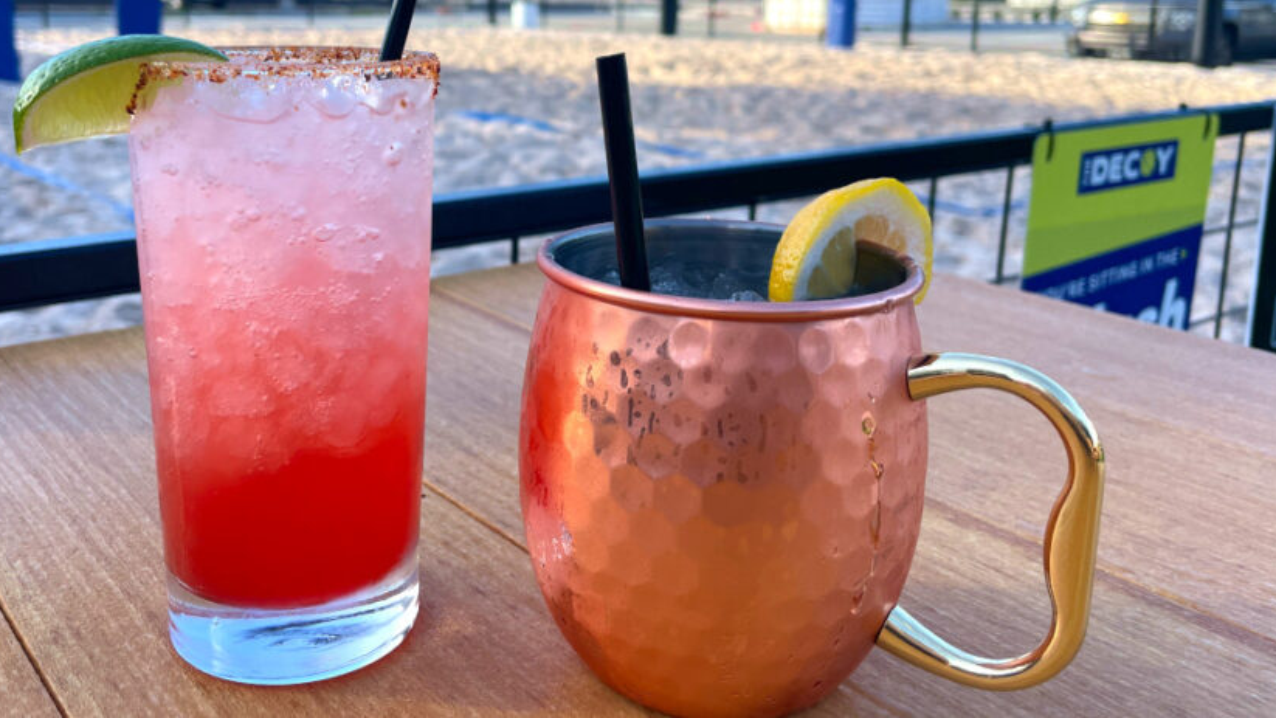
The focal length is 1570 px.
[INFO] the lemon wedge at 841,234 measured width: 3.3 cm
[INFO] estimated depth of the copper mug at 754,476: 33.3 cm
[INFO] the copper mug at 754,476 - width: 13.1 cm
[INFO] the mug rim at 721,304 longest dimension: 8.0 cm
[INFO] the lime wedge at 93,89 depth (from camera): 38.1 cm
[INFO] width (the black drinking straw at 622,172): 0.6 cm
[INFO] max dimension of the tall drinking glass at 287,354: 15.5 cm
